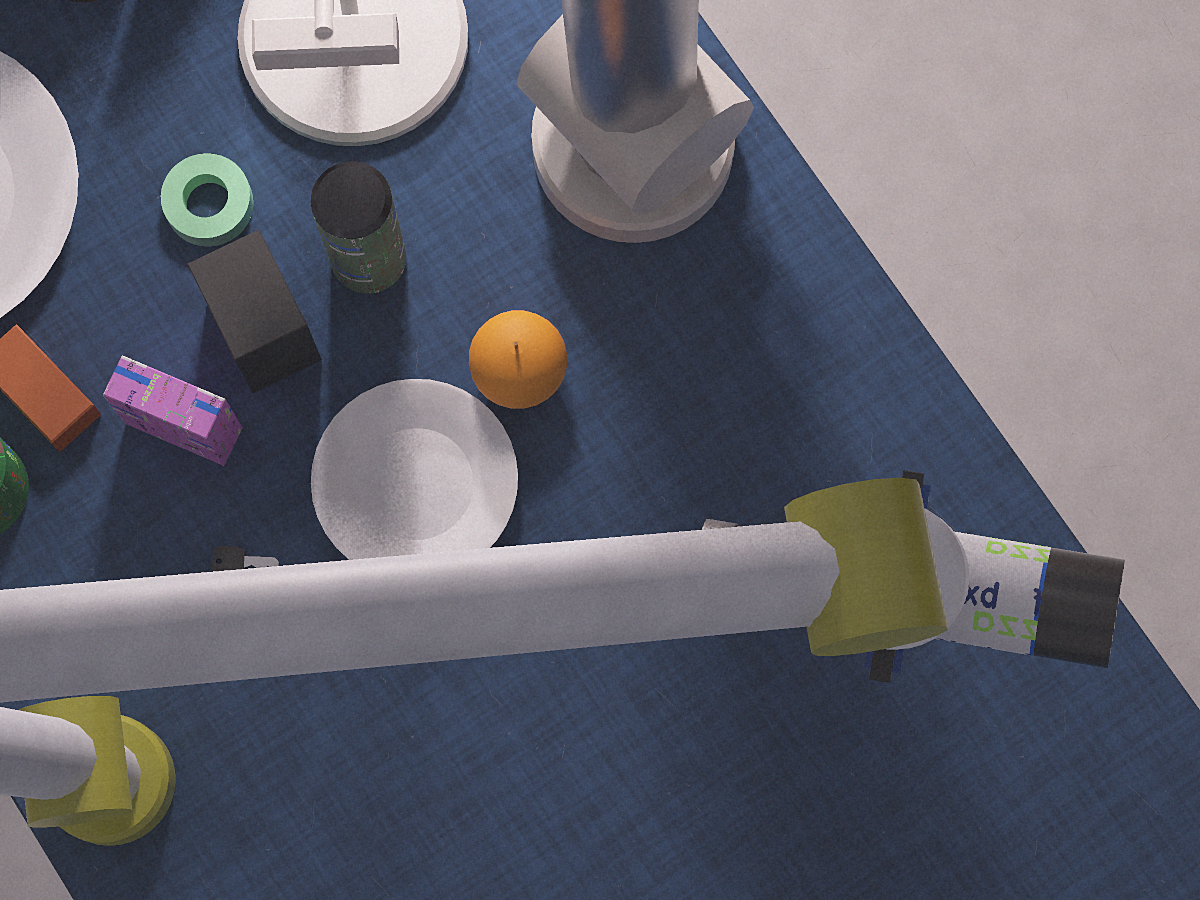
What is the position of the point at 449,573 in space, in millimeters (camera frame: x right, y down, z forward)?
(-67, 55, 1118)

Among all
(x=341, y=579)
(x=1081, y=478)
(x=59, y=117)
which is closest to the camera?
(x=341, y=579)

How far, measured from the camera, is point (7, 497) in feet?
5.483

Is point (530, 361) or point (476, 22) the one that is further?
point (476, 22)

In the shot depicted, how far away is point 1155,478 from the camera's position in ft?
8.715

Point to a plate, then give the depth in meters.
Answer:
(413,472), 1.723 meters

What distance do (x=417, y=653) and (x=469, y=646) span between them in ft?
0.077

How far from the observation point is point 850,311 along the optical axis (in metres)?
1.753

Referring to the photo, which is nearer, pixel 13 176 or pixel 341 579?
pixel 341 579

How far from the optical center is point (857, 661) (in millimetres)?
1698

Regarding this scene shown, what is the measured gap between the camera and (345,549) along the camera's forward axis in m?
1.695

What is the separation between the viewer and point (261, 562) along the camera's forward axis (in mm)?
1710

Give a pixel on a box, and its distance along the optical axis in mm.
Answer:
(255, 311), 1659 mm

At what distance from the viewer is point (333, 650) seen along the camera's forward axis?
110.6cm

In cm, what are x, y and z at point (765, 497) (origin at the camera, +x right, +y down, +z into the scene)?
(11.4, 3.3, 172.3)

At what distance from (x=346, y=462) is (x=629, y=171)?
0.928ft

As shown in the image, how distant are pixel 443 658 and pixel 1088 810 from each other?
0.693 m

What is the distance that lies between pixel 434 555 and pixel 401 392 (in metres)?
0.604

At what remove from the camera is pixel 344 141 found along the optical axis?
1.767 m
